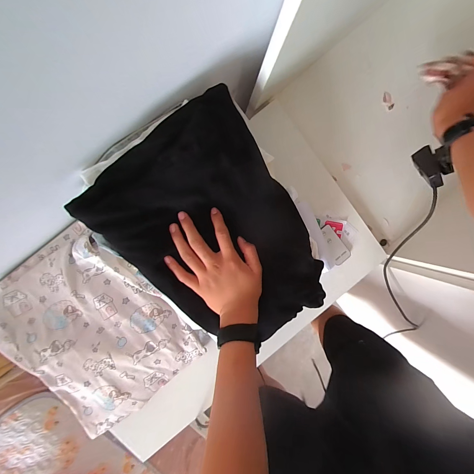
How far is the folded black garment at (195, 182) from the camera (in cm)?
36.7
